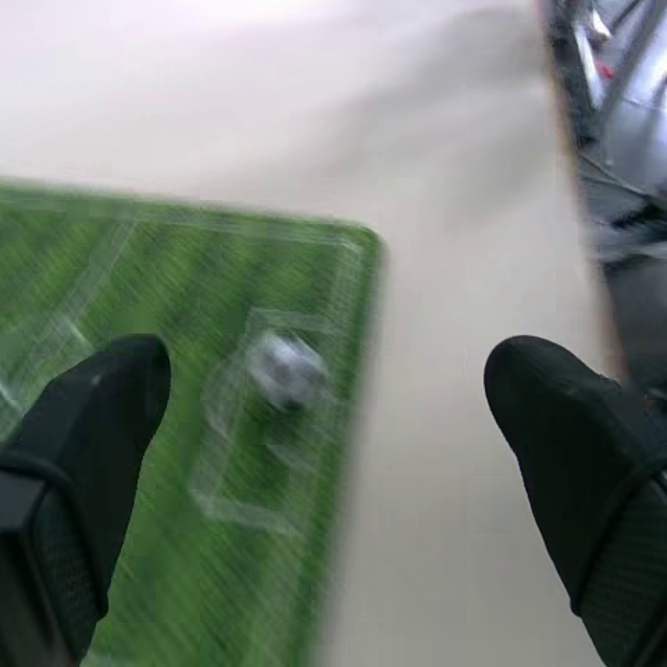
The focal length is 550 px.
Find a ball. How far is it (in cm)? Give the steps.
Location: (285, 370)
Endpoints: (261, 394), (309, 347)
Size in pixels = sqrt((309 - 261)^2 + (394 - 347)^2) = 67 px
Physical size ≈ 2.5 cm
Depth = focal length * physical size / size in pixels = 550 * 2.5 / 67 = 20.5 cm
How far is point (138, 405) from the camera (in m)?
0.09
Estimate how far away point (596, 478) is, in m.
0.07
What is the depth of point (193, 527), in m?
0.16
